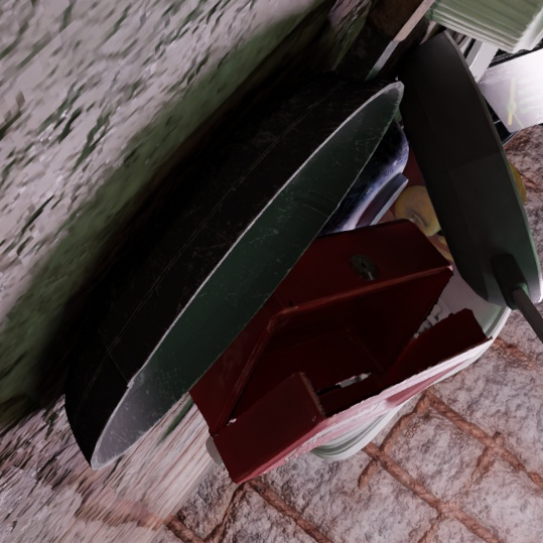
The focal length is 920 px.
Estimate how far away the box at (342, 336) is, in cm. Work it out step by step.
Edge pixels: (202, 417), (452, 267)
Actual size across the line of sight ~ 18.6 cm
Size in pixels = sqrt((452 - 202)**2 + (417 - 267)**2) = 292 px
Distance = focal length * actual size / size in pixels = 920 * 18.6 / 292 = 58.6 cm
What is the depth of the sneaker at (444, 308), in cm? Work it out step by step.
Edge pixels: (468, 286), (328, 462)
Actual size across the line of sight ~ 20.3 cm
Size in pixels = sqrt((468 - 328)**2 + (462 - 286)**2) = 225 px
Distance = focal length * actual size / size in pixels = 920 * 20.3 / 225 = 83.0 cm
